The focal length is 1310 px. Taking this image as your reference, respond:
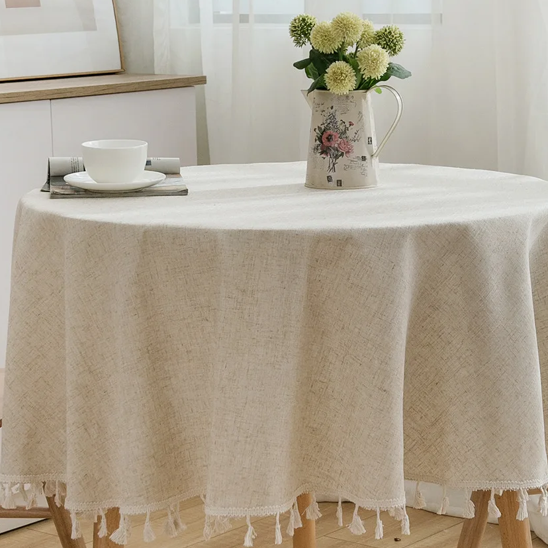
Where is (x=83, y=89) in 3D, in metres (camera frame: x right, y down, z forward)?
(-0.41, -0.40, 2.87)

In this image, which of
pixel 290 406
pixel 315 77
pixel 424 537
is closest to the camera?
pixel 290 406

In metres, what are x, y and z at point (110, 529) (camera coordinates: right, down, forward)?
(-0.23, 0.36, 1.85)

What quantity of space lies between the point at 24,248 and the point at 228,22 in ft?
4.67

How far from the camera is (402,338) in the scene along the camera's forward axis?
5.65ft

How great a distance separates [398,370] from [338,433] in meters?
0.12

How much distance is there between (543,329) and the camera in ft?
6.14

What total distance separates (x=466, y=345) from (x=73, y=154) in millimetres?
1358

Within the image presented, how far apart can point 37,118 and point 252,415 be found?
4.19ft

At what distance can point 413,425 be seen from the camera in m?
1.81

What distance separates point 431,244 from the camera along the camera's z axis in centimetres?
174

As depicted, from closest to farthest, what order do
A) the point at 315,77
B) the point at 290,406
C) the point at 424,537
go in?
the point at 290,406 → the point at 315,77 → the point at 424,537

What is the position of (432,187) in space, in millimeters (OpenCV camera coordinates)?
(251, -137, 2069)

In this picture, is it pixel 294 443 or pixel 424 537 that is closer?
pixel 294 443

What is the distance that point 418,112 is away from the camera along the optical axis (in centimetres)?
289

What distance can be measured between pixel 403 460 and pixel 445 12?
4.37 ft

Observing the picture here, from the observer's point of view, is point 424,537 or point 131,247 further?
point 424,537

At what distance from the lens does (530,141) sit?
2.65 m

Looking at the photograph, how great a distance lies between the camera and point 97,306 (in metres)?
1.78

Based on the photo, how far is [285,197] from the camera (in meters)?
1.99

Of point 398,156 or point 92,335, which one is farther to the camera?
point 398,156

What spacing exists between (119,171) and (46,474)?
1.56 ft

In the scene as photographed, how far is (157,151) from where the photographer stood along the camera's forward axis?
10.1 ft
